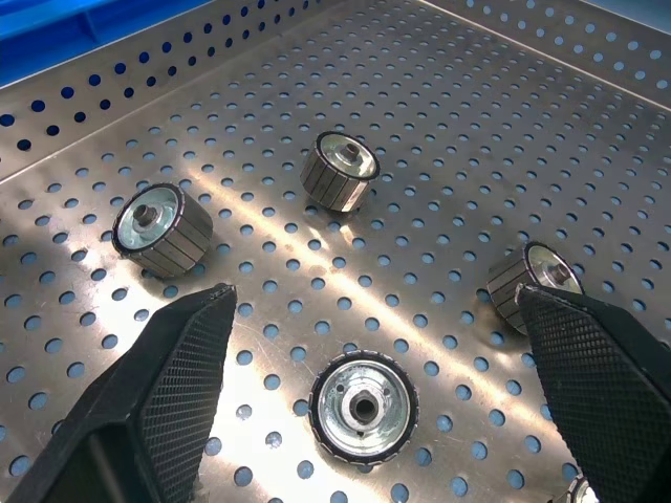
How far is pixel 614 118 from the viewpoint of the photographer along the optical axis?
303 millimetres

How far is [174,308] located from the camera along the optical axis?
8.1 cm

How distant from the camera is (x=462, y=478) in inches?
6.33

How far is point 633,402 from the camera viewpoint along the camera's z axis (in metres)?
0.06

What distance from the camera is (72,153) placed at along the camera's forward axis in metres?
0.23

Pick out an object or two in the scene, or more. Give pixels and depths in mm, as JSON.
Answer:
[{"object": "roller", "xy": [361, 408], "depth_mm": 145}]

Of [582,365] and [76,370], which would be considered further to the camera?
[76,370]

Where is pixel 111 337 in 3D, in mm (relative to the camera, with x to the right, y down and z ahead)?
(-95, 38, 179)

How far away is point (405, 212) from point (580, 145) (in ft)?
0.48

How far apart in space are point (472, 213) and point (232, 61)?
0.20 metres

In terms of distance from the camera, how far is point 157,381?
0.204 ft

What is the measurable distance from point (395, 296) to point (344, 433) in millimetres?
77

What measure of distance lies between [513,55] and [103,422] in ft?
1.27

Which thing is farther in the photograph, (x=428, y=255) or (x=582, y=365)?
(x=428, y=255)

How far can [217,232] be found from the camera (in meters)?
0.21

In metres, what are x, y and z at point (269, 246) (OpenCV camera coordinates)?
(-0.031, -0.002, 0.214)

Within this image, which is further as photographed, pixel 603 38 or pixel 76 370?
pixel 603 38

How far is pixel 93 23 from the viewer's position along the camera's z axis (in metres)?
0.22
